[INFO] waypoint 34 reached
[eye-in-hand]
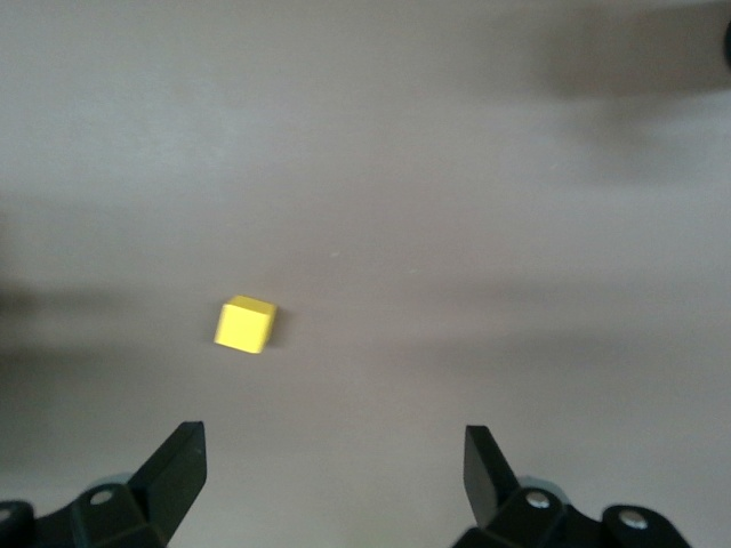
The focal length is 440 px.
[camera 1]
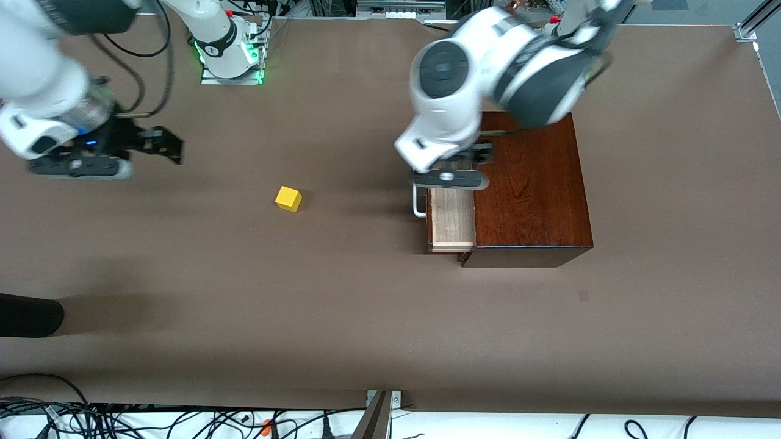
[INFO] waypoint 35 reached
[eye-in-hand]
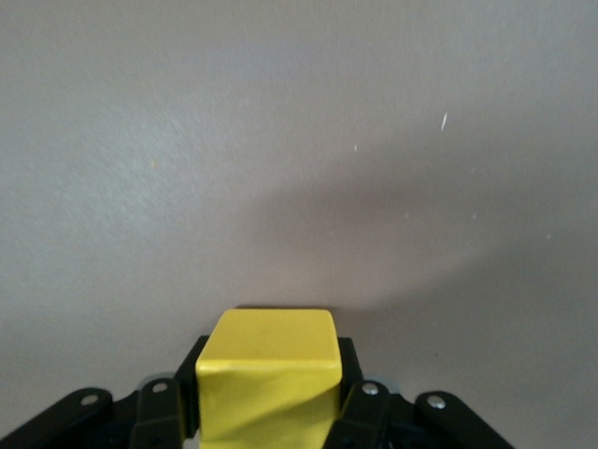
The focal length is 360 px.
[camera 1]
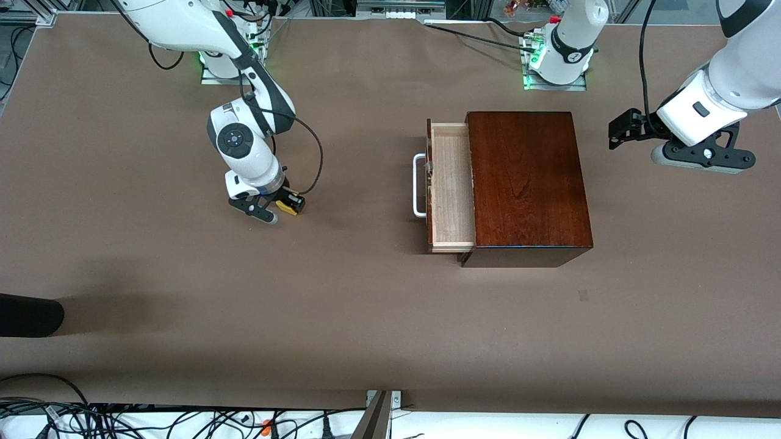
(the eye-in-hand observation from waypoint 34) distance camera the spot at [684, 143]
About 52.2 cm
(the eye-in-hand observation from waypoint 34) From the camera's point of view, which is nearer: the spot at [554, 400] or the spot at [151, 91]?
The spot at [151, 91]
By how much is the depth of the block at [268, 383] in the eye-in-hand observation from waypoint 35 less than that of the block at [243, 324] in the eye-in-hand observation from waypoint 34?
38.6 cm
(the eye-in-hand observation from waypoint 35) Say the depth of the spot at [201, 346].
About 14.4 cm
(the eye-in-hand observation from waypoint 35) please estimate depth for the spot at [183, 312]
About 17.3 cm
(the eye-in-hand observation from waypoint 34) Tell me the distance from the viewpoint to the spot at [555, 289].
About 55.3 cm
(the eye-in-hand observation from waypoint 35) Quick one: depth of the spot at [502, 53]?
About 15.2 cm
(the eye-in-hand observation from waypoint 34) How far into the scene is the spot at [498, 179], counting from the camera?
About 52.7 cm
